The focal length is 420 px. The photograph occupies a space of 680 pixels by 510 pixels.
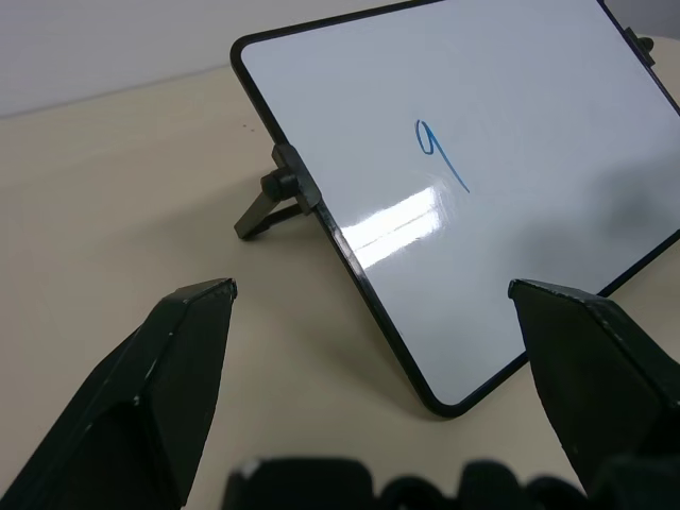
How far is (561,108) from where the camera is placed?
26.1cm

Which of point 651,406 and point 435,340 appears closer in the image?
point 651,406

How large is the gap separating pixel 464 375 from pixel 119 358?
15.4cm

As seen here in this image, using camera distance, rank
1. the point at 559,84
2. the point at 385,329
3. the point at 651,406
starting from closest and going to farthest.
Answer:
the point at 651,406 < the point at 385,329 < the point at 559,84

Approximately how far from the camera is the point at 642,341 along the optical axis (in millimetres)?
68

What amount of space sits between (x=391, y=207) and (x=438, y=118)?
0.07m

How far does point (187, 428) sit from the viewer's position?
71mm

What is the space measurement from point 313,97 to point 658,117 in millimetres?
251

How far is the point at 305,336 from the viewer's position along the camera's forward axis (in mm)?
231

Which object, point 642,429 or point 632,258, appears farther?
point 632,258

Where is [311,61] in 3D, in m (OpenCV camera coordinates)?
(-0.015, -0.104, 0.221)

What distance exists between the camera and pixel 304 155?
0.20 metres

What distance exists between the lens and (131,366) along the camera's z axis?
0.06 m

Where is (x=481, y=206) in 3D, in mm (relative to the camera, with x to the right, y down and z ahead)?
(75, -26, 221)

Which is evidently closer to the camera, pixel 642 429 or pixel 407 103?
pixel 642 429

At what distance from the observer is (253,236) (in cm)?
29.3

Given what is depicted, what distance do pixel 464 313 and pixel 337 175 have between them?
9.0cm

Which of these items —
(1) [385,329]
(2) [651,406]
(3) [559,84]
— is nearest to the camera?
(2) [651,406]

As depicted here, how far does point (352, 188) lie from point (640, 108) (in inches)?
9.10

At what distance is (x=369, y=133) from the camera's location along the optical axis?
0.21m

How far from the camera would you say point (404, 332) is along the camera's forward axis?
18.5 cm

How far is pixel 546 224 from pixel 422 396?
123 mm

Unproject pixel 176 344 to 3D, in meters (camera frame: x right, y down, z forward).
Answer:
(-0.026, 0.014, 0.068)
